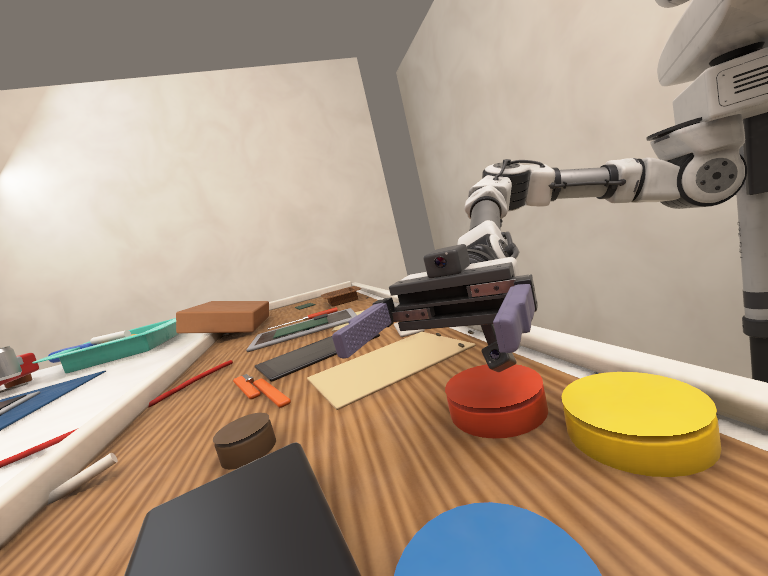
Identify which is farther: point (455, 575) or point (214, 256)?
point (214, 256)

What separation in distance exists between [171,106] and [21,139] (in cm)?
100.9

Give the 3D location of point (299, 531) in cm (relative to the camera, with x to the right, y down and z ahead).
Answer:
(-5.8, 16.6, 22.3)

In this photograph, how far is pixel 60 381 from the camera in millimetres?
1305

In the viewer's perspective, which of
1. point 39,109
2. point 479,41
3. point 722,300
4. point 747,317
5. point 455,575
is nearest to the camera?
point 455,575

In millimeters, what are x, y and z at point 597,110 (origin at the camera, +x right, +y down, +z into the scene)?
(975, -810, 1496)

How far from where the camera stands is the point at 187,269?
2.649 m

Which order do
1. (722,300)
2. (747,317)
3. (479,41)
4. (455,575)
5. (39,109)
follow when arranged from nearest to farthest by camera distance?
(455,575) < (747,317) < (722,300) < (479,41) < (39,109)

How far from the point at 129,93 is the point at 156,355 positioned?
228.6cm

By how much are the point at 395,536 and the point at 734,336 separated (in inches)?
64.35

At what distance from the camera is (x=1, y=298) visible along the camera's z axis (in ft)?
7.696

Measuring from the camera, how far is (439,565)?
0.189 meters

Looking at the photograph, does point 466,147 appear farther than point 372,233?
No

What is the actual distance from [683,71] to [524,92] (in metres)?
1.421

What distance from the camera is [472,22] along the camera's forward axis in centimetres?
210.7

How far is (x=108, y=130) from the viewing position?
2453 millimetres

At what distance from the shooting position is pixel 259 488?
0.278m

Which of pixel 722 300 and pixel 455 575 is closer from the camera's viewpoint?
pixel 455 575

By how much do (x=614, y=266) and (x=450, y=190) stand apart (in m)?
1.602

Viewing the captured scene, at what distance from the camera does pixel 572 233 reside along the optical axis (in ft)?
5.915

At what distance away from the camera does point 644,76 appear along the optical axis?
1287 mm

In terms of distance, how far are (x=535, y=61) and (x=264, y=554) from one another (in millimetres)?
2235

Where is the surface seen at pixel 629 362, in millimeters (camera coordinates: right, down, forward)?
(278, 84, 371)
